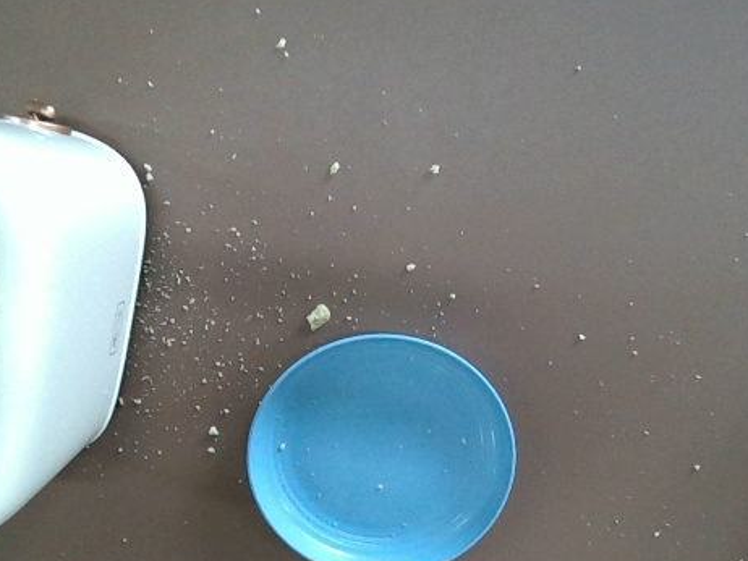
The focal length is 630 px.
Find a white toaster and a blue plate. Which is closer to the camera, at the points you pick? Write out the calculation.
White toaster: at (8, 222), depth ≈ 28.4 cm
Blue plate: at (382, 437), depth ≈ 47.5 cm
Compare the depths: 28.4 < 47.5
Answer: white toaster
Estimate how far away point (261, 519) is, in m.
0.50
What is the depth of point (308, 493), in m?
0.49
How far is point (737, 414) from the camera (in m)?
0.47
